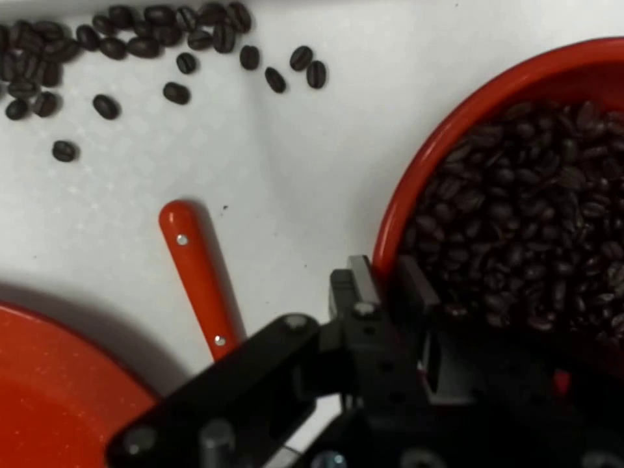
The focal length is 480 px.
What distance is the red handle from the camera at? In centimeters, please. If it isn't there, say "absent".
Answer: around 21.0 centimeters
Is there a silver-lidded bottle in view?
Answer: no
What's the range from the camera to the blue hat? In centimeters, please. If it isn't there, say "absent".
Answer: absent
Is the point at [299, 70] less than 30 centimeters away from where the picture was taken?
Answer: yes
